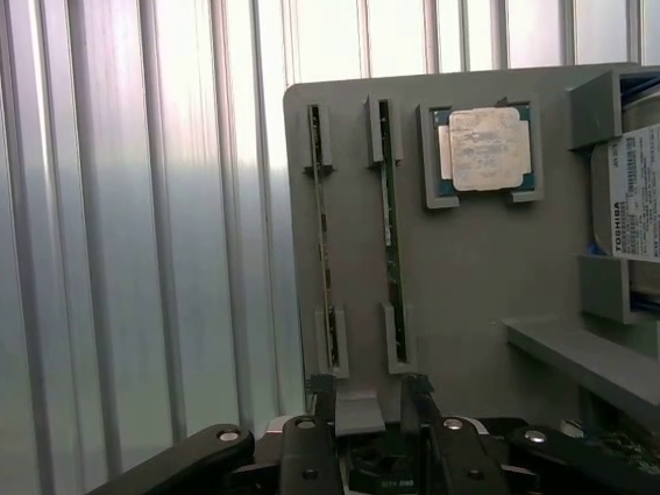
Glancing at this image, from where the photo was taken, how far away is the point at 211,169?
263 mm

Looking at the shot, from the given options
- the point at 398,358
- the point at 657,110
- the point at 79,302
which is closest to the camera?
the point at 657,110

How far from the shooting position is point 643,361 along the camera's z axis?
0.584 ft

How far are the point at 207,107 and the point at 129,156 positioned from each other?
5.2 centimetres

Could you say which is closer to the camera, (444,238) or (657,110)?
(657,110)

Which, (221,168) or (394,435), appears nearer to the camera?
(394,435)

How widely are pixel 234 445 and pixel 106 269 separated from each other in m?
0.202

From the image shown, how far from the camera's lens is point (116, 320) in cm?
26.6

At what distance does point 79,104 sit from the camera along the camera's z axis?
261mm

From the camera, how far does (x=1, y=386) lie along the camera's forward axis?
0.267 metres

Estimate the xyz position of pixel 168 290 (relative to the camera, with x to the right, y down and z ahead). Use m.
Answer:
(-0.093, 0.025, 0.266)

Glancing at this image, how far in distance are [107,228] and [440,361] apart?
0.205 metres

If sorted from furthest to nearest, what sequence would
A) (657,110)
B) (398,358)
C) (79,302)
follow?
(79,302) > (398,358) > (657,110)

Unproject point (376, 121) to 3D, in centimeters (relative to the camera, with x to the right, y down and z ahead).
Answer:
(2.4, -6.4, 23.5)

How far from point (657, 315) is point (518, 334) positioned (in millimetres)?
66

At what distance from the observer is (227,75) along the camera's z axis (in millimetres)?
262

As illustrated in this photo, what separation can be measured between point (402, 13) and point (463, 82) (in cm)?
5.4

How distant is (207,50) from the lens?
261mm

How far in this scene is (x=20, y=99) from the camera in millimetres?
261

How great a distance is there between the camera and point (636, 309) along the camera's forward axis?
8.91 inches

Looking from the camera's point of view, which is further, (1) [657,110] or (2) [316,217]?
(2) [316,217]

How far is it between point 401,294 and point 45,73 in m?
0.234

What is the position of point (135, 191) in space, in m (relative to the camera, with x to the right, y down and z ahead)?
(-0.111, -0.032, 0.263)
